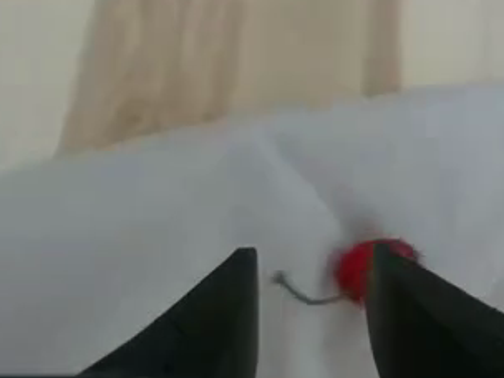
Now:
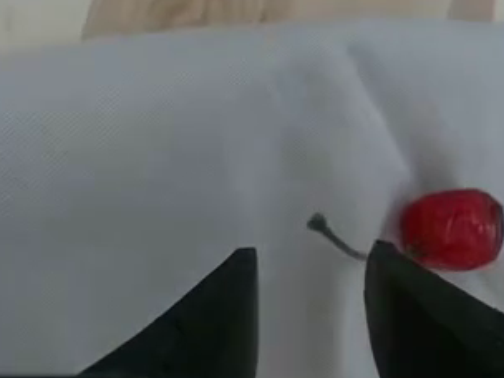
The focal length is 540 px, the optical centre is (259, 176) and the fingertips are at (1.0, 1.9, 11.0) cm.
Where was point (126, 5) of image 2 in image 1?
[90, 125]
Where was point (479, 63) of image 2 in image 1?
[387, 128]
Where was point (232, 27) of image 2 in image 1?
[178, 131]
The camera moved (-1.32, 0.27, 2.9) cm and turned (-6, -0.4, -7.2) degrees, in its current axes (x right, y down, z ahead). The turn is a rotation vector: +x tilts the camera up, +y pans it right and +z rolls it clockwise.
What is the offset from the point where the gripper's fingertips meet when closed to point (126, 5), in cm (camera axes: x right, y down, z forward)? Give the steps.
Match in image 1: (90, 125)
Lens distortion: small
Without the rotation = (90, 125) rotated by (6, 0.4, 7.2) degrees = (103, 46)
Shift in y = 46 − 5 = 41 px
Pixels from centre = 46 − 176 = -130 px
Depth = (focal length × move down − pixels from centre × move ahead) / shift = (540 × 0.27 − (-130) × 2.9) / 41 = (145.8 − (-377)) / 41 = 522.8 / 41 = 12.8 cm
Right of the camera = (x − centre x) × depth / focal length = (126 − 259) × 12.8 / 540 = -3.2 cm
Down from the camera = (y − centre y) × depth / focal length = (5 − 176) × 12.8 / 540 = -4.1 cm
From the fingertips = (right, down, depth) − fingertips = (-3.2, -4.1, 12.8) − (1.0, 1.9, 11.0) = (-4.2, -6.0, 1.8) cm
Between the fingers? no
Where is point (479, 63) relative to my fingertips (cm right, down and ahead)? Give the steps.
Match in image 1: (387, 128)
Lens distortion: small
Without the rotation = (387, 128) rotated by (6, 0.4, 7.2) degrees = (401, 87)
Shift in x = 401 − 479 = -78 px
Pixels from centre = 401 − 259 = 142 px
Depth = (focal length × move right − pixels from centre × move ahead) / shift = (540 × (-1.32) − 142 × 2.9) / (-78) = (-712.8 − 411.8) / (-78) = -1124.6 / (-78) = 14.4 cm
Right of the camera = (x − centre x) × depth / focal length = (479 − 259) × 14.4 / 540 = 5.9 cm
Down from the camera = (y − centre y) × depth / focal length = (63 − 176) × 14.4 / 540 = -3.0 cm
From the fingertips = (right, down, depth) − fingertips = (5.9, -3.0, 14.4) − (1.0, 1.9, 11.0) = (4.9, -4.9, 3.4) cm
Between the fingers? no
